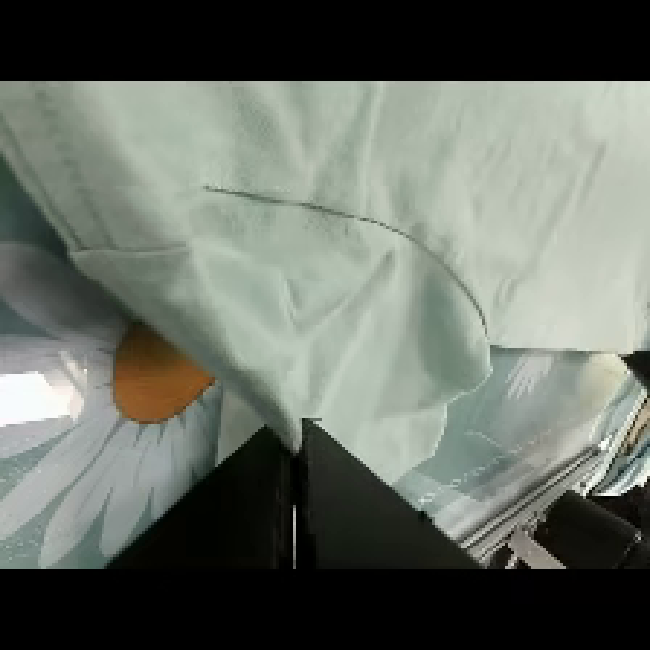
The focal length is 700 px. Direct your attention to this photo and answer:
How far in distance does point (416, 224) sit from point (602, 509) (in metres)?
0.480

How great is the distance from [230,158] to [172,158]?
0.019m

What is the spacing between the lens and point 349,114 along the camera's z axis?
7.51 inches

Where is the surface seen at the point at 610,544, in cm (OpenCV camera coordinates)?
(25.7, 17.3, 58.1)

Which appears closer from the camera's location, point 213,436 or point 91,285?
point 91,285

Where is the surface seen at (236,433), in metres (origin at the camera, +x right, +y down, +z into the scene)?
(-0.020, 0.030, 0.211)

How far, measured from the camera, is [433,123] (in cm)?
22.8

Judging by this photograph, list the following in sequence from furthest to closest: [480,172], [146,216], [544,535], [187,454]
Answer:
[544,535] > [480,172] > [187,454] > [146,216]

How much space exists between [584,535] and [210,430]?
0.492 meters

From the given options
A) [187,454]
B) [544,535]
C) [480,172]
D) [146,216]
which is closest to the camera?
[146,216]

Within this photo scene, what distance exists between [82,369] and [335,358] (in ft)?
0.334

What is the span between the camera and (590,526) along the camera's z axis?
0.598 metres

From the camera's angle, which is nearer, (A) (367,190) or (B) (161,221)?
(B) (161,221)

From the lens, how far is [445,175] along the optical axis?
244mm

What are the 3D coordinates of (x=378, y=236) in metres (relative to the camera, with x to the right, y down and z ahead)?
(0.025, -0.032, 0.227)

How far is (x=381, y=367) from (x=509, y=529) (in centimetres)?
34.5

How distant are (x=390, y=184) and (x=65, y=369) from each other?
0.392ft

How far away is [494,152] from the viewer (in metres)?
0.267

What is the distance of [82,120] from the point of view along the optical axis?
12.6cm

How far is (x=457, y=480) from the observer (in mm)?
421

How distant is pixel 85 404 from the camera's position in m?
0.163

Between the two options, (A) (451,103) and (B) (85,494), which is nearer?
(B) (85,494)

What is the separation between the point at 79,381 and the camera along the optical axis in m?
0.159
